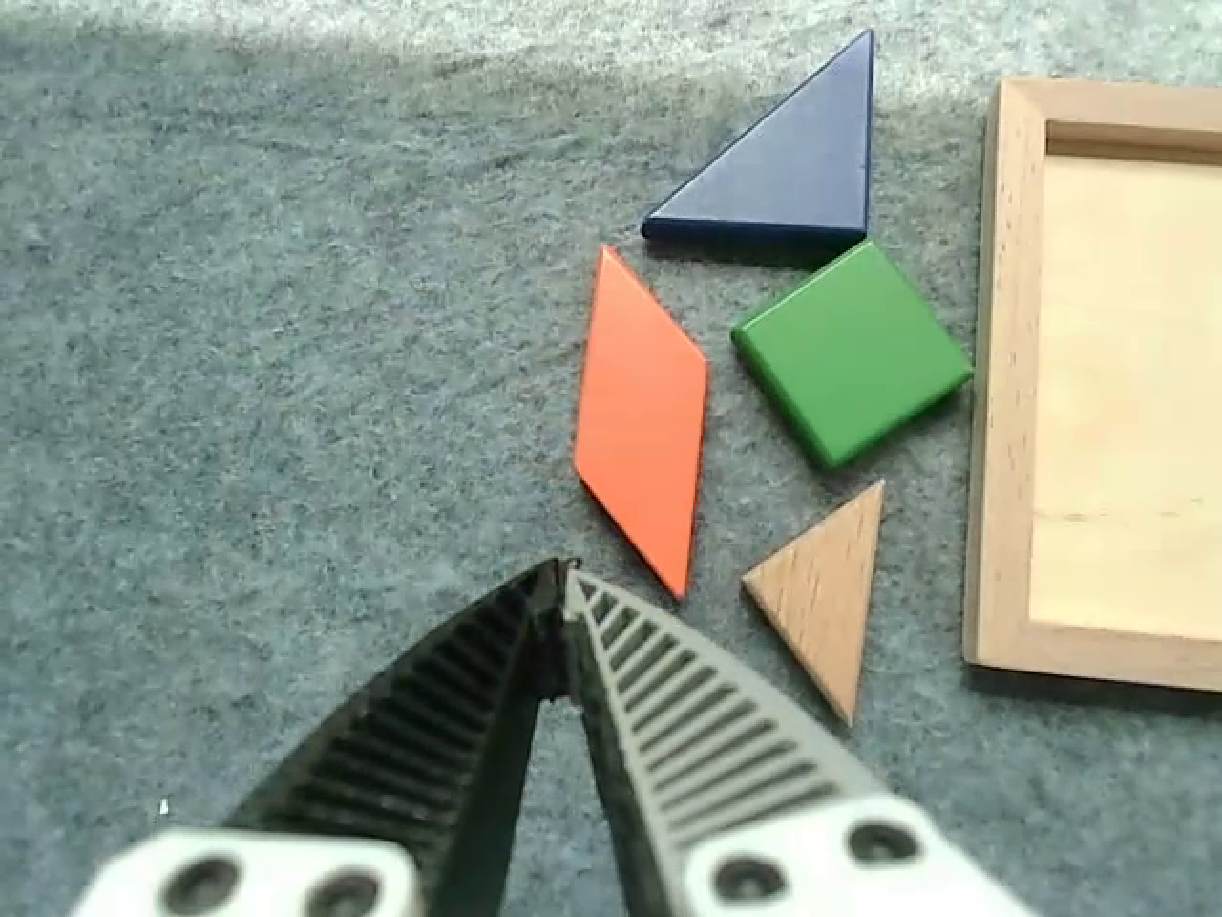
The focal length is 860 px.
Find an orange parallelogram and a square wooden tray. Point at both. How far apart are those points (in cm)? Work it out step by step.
Orange parallelogram: at (646, 373), depth ≈ 17.5 cm
Square wooden tray: at (1096, 430), depth ≈ 17.5 cm
Offset in the image plane ≈ 9.2 cm
Depth offset = 17.5 - 17.5 = 0.0 cm
Distance = sqrt(offset in the image plane^2 + depth offset^2) = sqrt(9.2^2 + 0.0^2) = 9.2 cm
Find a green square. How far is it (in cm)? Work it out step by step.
Position in the image: (850, 352)
Edge pixels: (776, 402), (927, 301)
Span in the image = sqrt((927 - 776)^2 + (402 - 301)^2) = 182 px
Actual span ≈ 3.7 cm
Distance = focal length * actual span / span in the image = 860 * 3.7 / 182 = 17.5 cm
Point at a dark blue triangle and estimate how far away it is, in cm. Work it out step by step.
Position in the image: (787, 190)
Edge pixels: (751, 126), (853, 245)
Span in the image = sqrt((853 - 751)^2 + (245 - 126)^2) = 157 px
Actual span ≈ 3.3 cm
Distance = focal length * actual span / span in the image = 860 * 3.3 / 157 = 18.1 cm
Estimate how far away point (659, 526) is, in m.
0.170
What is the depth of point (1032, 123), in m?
0.180
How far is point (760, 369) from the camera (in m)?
0.176
